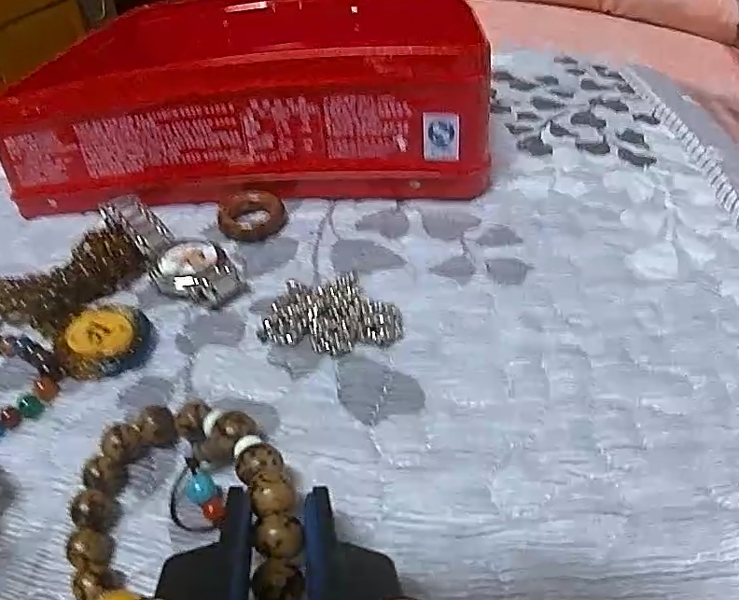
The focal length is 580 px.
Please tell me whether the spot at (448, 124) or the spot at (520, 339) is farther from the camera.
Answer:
the spot at (448, 124)
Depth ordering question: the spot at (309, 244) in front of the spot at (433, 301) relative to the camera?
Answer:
nope
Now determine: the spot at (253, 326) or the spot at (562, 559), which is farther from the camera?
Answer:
the spot at (253, 326)
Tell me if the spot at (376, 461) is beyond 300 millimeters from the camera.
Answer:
nope
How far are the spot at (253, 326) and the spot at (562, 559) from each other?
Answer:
about 122 millimeters
